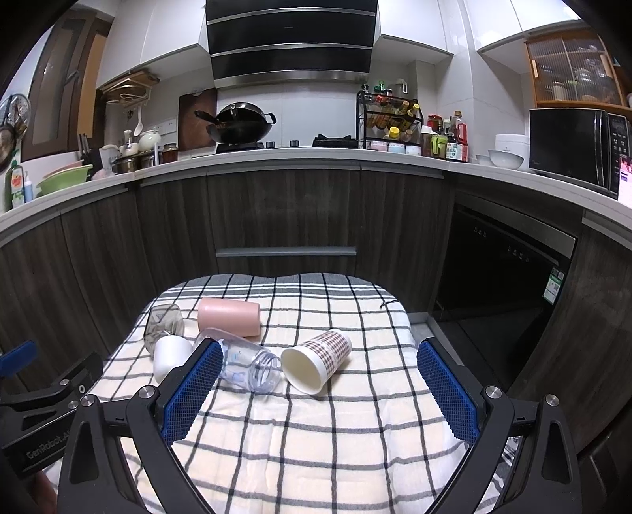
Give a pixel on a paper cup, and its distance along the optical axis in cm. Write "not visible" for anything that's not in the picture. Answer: <318, 362>, 28.9 cm
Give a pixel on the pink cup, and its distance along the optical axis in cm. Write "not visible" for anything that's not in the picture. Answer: <229, 316>, 38.3 cm
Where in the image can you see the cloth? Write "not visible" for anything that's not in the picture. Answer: <316, 435>
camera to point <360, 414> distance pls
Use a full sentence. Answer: Measured from the camera, point <360, 414> is 27.6 cm away.
